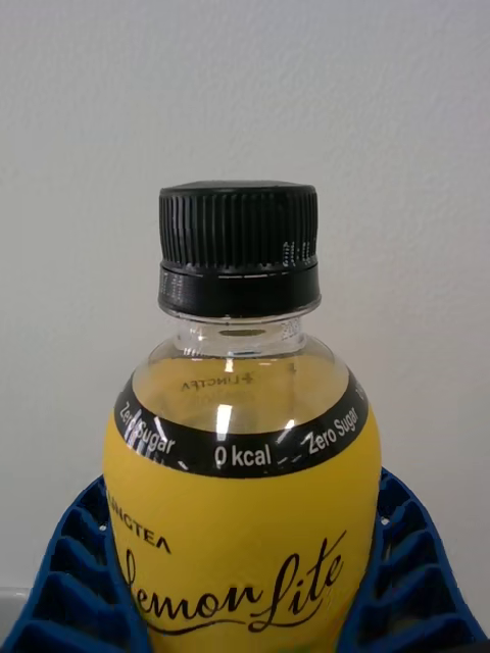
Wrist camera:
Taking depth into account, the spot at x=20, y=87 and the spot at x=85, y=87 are 48 millimetres apart.
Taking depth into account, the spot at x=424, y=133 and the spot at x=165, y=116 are 170 millimetres apart.
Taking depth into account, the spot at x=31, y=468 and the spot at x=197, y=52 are 342 millimetres apart.
